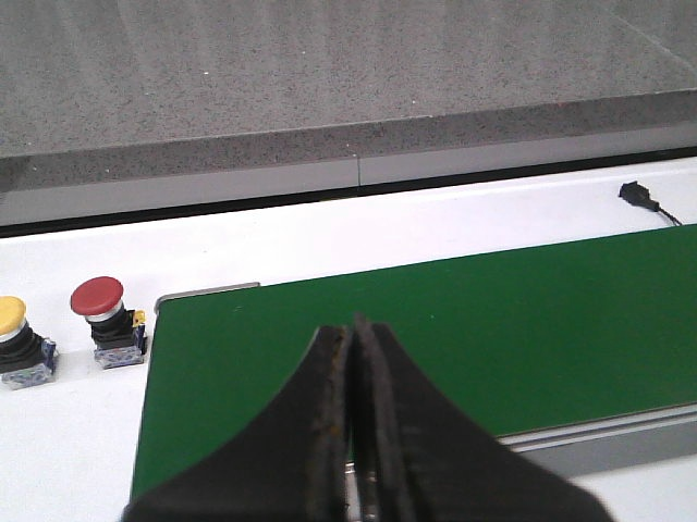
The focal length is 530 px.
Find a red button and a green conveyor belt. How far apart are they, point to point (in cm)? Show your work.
Red button: pixel (98, 294), depth ≈ 40.8 cm
Green conveyor belt: pixel (560, 334), depth ≈ 36.6 cm
Difference across the image ≈ 33.5 cm
Depth difference = 40.8 − 36.6 = 4.2 cm
Distance = √(difference across the image² + depth difference²) = √(33.5² + 4.2²) = 33.8 cm
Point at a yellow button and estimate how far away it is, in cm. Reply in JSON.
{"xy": [13, 309], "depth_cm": 40.1}
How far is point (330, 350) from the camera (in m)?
0.10
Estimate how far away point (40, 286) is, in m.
0.52
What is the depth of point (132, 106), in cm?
58.5
